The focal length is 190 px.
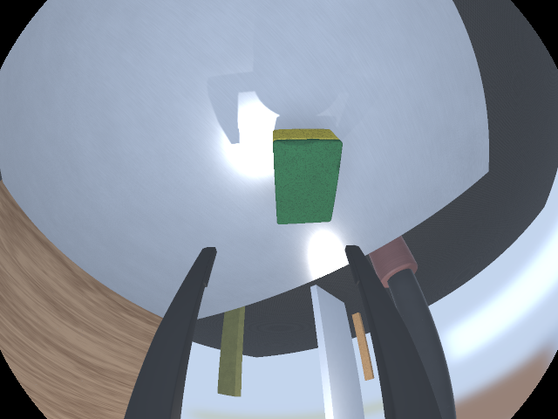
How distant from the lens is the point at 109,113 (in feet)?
0.463

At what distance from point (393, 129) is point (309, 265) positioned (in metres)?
0.240

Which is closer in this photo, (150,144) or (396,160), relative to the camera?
(150,144)

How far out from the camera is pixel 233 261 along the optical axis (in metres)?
0.300

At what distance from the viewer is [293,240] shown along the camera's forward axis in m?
0.271

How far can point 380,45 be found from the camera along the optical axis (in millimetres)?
118

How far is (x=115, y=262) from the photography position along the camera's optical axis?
1.039ft

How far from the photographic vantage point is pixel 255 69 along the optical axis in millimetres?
138

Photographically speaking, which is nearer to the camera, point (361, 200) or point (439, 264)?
point (361, 200)

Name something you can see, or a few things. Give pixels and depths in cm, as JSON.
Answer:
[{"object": "sponge", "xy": [305, 175], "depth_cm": 16.3}]

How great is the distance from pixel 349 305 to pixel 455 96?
249.5cm

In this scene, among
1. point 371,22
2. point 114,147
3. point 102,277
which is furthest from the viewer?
point 102,277

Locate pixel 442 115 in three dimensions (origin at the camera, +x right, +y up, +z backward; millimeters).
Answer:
(195, 112, -154)

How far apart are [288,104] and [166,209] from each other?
19.7 centimetres

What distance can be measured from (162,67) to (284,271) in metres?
0.330

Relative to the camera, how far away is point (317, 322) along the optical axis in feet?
4.654

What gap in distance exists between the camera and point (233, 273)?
32.3 cm

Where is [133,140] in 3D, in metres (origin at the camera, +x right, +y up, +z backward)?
(-0.164, 0.078, -0.167)
